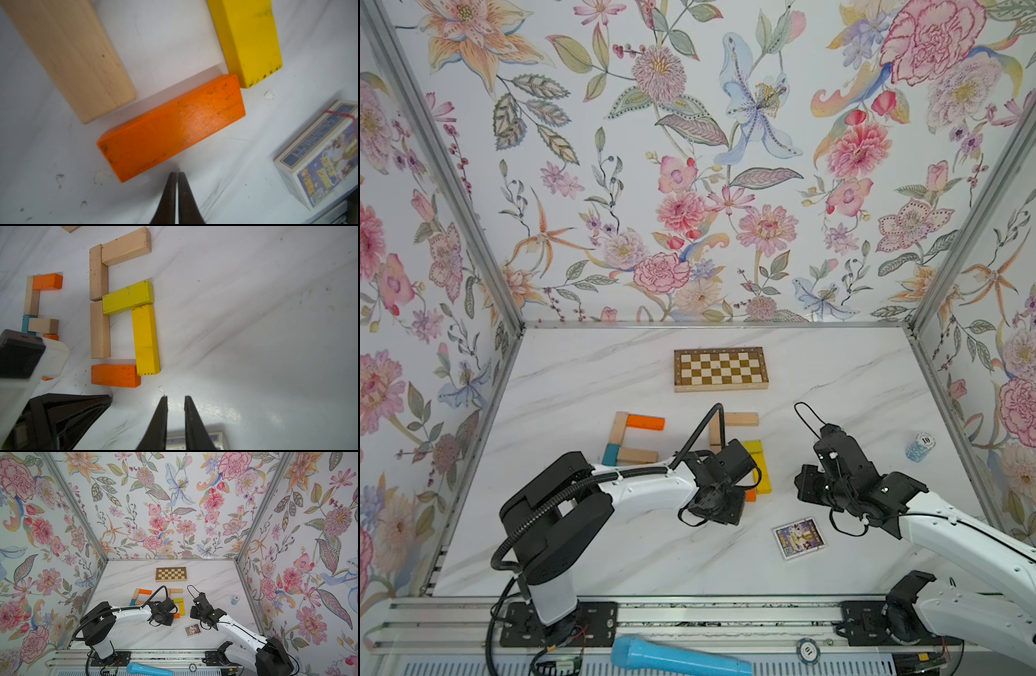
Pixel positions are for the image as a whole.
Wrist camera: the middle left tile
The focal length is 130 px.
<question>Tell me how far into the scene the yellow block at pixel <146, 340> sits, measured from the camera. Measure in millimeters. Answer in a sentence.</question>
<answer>The yellow block at pixel <146, 340> lies at roughly 174 millimeters from the camera.</answer>
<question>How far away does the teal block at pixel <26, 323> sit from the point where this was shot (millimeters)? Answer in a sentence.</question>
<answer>The camera is separated from the teal block at pixel <26, 323> by 290 millimeters.</answer>
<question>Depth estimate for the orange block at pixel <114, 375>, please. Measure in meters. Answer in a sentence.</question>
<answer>The distance from the camera to the orange block at pixel <114, 375> is 0.190 meters.</answer>
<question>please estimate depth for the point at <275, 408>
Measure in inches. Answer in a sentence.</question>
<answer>The camera sees the point at <275, 408> at a depth of 5.1 inches.</answer>
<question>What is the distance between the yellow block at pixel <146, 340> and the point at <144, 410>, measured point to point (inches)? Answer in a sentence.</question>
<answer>The vector from the yellow block at pixel <146, 340> to the point at <144, 410> has a length of 3.8 inches.</answer>
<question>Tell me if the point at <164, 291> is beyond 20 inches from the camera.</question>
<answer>nope</answer>
